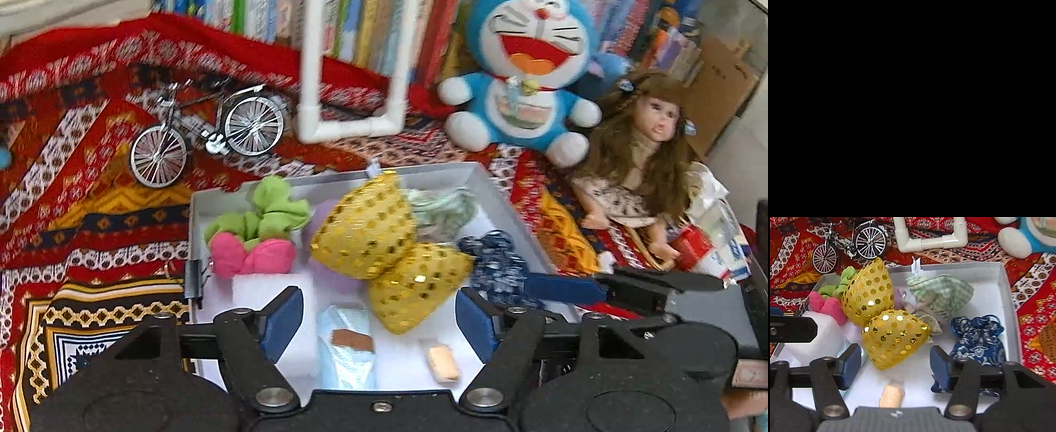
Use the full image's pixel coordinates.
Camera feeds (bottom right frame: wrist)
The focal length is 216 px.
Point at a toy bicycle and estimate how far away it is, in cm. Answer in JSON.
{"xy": [854, 246], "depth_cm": 42.3}
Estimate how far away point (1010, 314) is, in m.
0.220
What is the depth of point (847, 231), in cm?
43.0
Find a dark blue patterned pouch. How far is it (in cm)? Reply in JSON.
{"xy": [978, 341], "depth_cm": 20.4}
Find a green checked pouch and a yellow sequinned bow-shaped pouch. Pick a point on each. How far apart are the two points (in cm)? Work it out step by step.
Green checked pouch: pixel (940, 291), depth ≈ 22.9 cm
Yellow sequinned bow-shaped pouch: pixel (894, 334), depth ≈ 20.9 cm
Offset across the image ≈ 6.5 cm
Depth offset = 22.9 − 20.9 = 2.0 cm
Straight-line distance = √(offset across the image² + depth offset²) = √(6.5² + 2.0²) = 6.8 cm
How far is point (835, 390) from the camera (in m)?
0.068
